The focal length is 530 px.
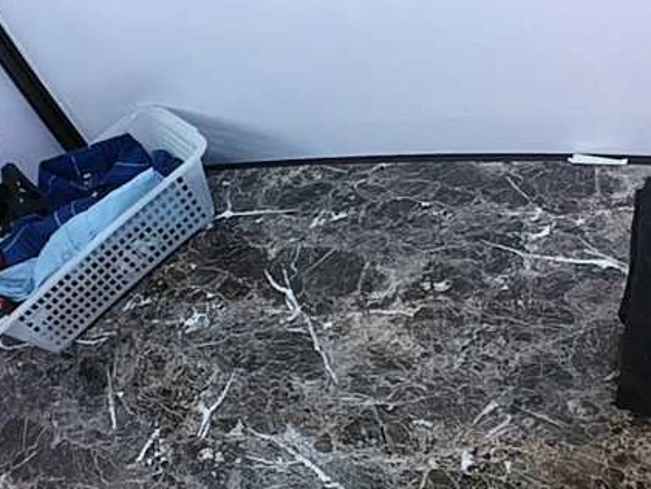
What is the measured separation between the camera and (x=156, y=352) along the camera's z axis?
54.0 cm

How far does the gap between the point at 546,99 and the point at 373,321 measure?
29.1 cm

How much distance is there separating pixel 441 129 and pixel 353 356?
0.290 m

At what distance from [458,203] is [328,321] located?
0.179m

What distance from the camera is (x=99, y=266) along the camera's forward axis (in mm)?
563

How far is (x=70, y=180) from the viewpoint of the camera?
2.356ft

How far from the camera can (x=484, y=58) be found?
498 millimetres

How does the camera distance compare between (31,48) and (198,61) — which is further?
(31,48)

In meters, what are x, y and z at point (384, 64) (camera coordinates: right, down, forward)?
(0.063, -0.196, 0.553)

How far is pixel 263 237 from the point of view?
602mm

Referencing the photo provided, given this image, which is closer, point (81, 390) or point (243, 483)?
point (243, 483)

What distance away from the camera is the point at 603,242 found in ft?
1.402

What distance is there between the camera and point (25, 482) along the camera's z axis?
0.481 metres

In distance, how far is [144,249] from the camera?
1.973 feet

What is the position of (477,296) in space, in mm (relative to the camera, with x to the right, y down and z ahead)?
(131, 44, 443)

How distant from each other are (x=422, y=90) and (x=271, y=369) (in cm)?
33.4

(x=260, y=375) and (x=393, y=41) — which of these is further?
(x=393, y=41)
